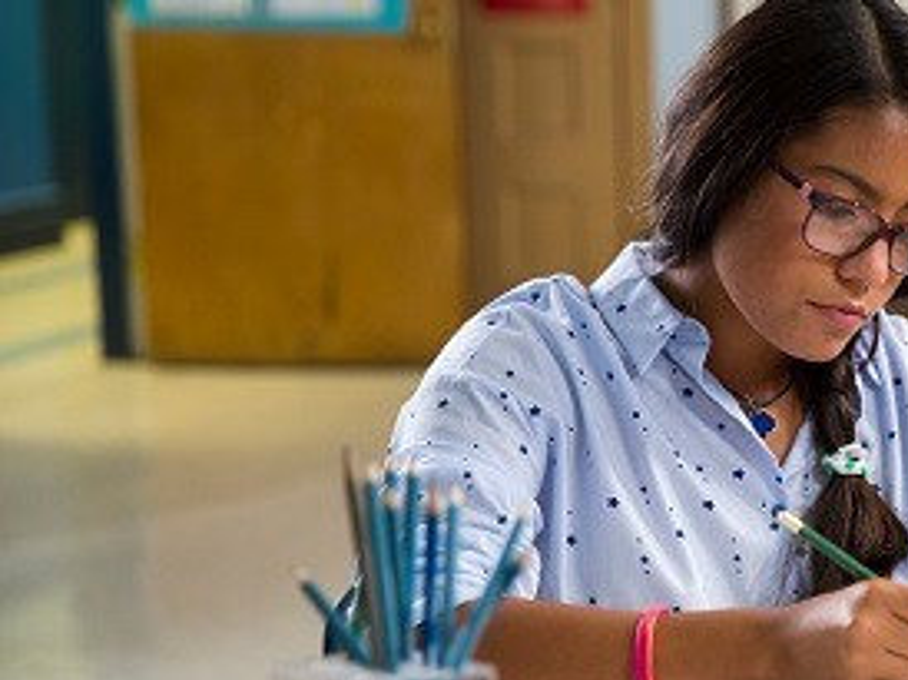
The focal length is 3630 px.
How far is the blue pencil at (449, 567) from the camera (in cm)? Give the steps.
Opposite edges: (452, 491), (447, 665)
True size across the view ≈ 8.8 cm
Size in the image = √((452 - 447)² + (665 - 491)²) = 174 px
Distance = focal length × true size / size in the image = 3630 × 8.8 / 174 = 183.6 cm
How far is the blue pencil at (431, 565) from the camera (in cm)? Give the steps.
Opposite edges: (436, 491), (427, 661)
True size across the view ≈ 8.7 cm
Size in the image = √((436 - 427)² + (661 - 491)²) = 170 px
Distance = focal length × true size / size in the image = 3630 × 8.7 / 170 = 185.8 cm
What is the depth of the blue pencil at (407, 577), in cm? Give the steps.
Opposite edges: (412, 476), (402, 659)
True size across the view ≈ 9.4 cm
Size in the image = √((412 - 402)² + (659 - 476)²) = 183 px
Distance = focal length × true size / size in the image = 3630 × 9.4 / 183 = 186.5 cm
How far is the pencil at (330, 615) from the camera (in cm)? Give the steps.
Opposite edges: (312, 578), (359, 665)
True size across the view ≈ 5.1 cm
Size in the image = √((359 - 312)² + (665 - 578)²) = 99 px
Distance = focal length × true size / size in the image = 3630 × 5.1 / 99 = 187.0 cm
